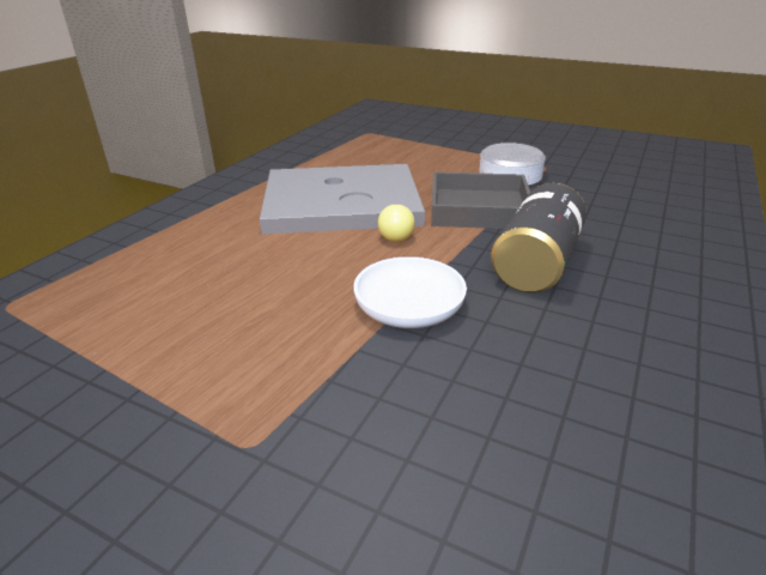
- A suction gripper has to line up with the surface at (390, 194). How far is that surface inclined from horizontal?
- Around 0°.
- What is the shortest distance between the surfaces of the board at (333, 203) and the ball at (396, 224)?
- Around 0.4 inches.
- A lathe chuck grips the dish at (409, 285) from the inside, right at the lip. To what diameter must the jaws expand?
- Around 3.7 inches.
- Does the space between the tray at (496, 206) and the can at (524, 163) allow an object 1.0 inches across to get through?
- No.
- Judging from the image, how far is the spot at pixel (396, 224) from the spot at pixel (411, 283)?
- Around 3.2 inches.
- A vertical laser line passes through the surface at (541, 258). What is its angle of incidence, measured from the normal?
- Around 90°.
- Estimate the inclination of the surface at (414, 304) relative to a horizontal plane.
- Around 0°.
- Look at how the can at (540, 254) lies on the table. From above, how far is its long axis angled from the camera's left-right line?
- Around 63°.
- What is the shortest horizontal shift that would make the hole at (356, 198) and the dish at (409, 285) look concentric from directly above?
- Around 7.8 inches.
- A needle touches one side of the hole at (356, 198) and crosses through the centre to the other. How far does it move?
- Around 1.6 inches.
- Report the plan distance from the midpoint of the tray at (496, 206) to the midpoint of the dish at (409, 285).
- Around 8.7 inches.
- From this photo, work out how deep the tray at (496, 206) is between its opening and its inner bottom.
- Around 0.9 inches.
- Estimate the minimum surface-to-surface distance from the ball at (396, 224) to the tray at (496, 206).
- Around 1.2 inches.
